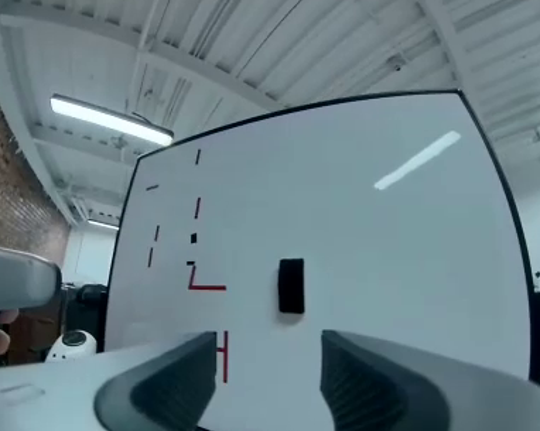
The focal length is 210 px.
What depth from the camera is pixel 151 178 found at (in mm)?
749

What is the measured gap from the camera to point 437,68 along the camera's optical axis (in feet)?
4.739

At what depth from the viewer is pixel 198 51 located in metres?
1.468

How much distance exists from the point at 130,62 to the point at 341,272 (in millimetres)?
2255

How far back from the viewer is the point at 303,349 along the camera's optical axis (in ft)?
1.253

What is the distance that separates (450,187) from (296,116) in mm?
456

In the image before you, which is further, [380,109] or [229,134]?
[229,134]

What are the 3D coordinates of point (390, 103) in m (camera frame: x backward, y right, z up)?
(-0.526, 0.342, 0.320)

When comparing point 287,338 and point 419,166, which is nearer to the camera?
point 287,338

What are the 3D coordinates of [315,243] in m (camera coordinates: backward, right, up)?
(-0.457, 0.101, -0.062)

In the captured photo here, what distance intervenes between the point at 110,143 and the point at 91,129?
0.330m

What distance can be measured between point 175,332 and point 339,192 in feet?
1.789

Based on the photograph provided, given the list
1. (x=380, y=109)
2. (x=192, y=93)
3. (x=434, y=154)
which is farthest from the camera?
(x=192, y=93)

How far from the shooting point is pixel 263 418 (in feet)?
1.130

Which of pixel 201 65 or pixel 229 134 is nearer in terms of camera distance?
pixel 229 134

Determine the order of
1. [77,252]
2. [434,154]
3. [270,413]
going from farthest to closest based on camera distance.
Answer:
[77,252], [434,154], [270,413]

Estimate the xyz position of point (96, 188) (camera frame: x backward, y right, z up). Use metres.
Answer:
(-3.426, -3.324, 0.550)

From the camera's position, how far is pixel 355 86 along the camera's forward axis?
177.7 centimetres

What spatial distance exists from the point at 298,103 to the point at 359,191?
1.897 metres

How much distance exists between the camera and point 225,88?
1.656 metres

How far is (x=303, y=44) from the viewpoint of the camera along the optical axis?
143.6 centimetres

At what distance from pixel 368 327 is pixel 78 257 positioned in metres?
5.832

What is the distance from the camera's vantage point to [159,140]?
183.2 centimetres
